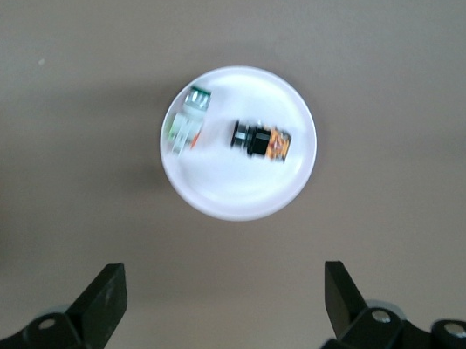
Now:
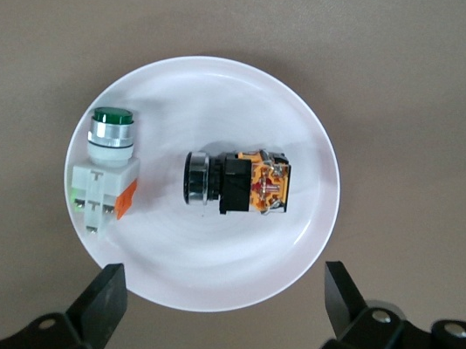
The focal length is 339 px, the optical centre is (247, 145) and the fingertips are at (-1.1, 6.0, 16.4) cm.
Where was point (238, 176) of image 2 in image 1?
[262, 137]
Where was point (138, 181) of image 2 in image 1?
[200, 132]
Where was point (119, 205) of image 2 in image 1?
[194, 141]
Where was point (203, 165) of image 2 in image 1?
[245, 128]
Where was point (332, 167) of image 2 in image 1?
[313, 144]
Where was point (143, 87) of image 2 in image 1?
[218, 80]
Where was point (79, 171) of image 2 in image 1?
[179, 117]
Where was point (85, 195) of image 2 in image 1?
[179, 131]
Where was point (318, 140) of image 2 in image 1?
[308, 128]
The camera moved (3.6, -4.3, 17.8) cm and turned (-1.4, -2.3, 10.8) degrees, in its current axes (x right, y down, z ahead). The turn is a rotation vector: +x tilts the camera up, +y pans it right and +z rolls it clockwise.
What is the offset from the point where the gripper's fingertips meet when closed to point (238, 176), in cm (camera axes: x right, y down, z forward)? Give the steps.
Match in image 1: (262, 137)
Lens distortion: small
With the camera's turn undone = (262, 137) rotated by (1.4, 2.3, -10.8) degrees = (273, 125)
Parallax in y = 125 - 176 = -51 px
Pixels from centre = 125 - 145 = -20 px
Depth = (focal length * move down - pixels from centre * move ahead) / parallax = (339 * (-4.3) - (-20) * 17.8) / (-51) = (-1457.7 - (-356)) / (-51) = -1101.7 / (-51) = 21.6 cm
Right of the camera = (x - centre x) * depth / focal length = (238 - 247) * 21.6 / 339 = -0.6 cm
Down from the camera = (y - centre y) * depth / focal length = (176 - 145) * 21.6 / 339 = 2.0 cm
Offset = (right, down, depth) - fingertips = (-0.6, 2.0, 21.6) - (-1.1, 6.0, 16.4) = (0.5, -4.0, 5.2) cm
Is that point where the fingertips would close? no
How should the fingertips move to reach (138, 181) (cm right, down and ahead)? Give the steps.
Match in image 1: (200, 132)
Lens distortion: small
With the camera's turn undone = (200, 132) rotated by (1.4, 2.3, -10.8) degrees = (211, 132)
Parallax in x = 211 - 138 = 73 px
Pixels from centre = 211 - 247 = -36 px
Depth = (focal length * move right - pixels from centre * move ahead) / parallax = (339 * 3.6 - (-36) * 17.8) / 73 = (1220.4 - (-640.8)) / 73 = 1861.2 / 73 = 25.5 cm
Right of the camera = (x - centre x) * depth / focal length = (138 - 247) * 25.5 / 339 = -8.2 cm
Down from the camera = (y - centre y) * depth / focal length = (181 - 145) * 25.5 / 339 = 2.7 cm
Offset = (right, down, depth) - fingertips = (-8.2, 2.7, 25.5) - (-1.1, 6.0, 16.4) = (-7.1, -3.3, 9.1) cm
Is that point where the fingertips would close? no
